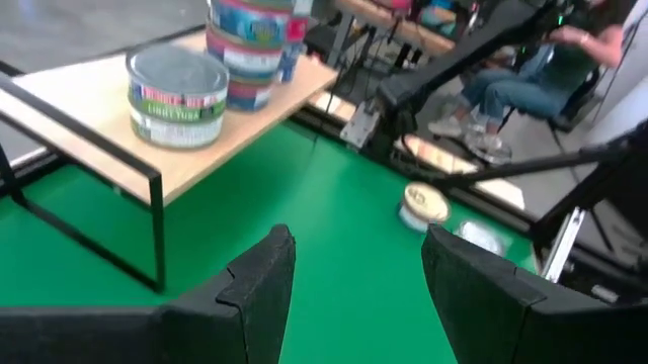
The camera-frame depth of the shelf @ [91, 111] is 304mm.
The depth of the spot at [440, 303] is 90mm.
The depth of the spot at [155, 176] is 233mm.
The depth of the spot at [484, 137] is 2672mm.
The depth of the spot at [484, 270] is 71mm.
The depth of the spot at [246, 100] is 370mm.
